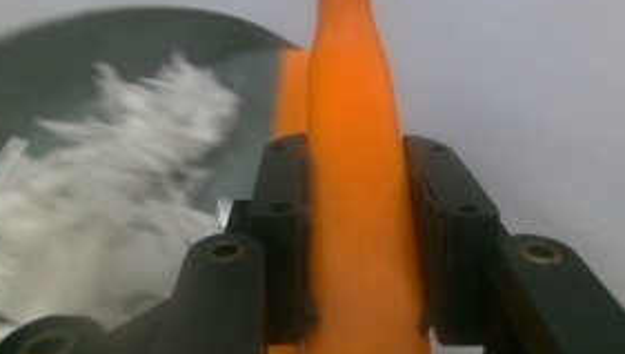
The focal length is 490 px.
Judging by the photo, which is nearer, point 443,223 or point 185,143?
point 443,223

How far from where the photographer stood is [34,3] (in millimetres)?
254

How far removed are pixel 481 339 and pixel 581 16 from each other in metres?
0.207

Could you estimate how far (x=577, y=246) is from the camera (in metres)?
0.164

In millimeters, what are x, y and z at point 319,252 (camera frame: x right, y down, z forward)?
(1, 14, 88)

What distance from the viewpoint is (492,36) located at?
0.732 feet

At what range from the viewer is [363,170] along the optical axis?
0.098 meters

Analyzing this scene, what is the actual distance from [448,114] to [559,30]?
0.079 metres

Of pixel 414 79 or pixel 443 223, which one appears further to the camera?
pixel 414 79

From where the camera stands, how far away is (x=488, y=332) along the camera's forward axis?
3.07 inches

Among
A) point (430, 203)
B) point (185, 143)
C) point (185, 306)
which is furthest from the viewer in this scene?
point (185, 143)

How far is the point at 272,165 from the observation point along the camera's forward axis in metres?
0.097

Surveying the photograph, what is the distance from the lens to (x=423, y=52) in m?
0.220

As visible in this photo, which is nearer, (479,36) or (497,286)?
(497,286)

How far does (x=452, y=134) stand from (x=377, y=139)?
96 millimetres

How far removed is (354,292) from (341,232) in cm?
1.2

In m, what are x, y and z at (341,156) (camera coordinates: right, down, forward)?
(0.006, -0.004, 0.102)

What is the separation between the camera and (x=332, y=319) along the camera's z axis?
81mm

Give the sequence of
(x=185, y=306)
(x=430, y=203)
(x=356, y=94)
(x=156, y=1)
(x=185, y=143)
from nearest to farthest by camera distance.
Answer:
(x=185, y=306) → (x=430, y=203) → (x=356, y=94) → (x=185, y=143) → (x=156, y=1)

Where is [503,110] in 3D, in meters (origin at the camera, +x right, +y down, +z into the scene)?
(0.079, -0.028, 0.199)

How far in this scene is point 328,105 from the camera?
12.0cm

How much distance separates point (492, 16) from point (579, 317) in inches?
8.08

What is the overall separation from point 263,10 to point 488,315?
0.203 metres
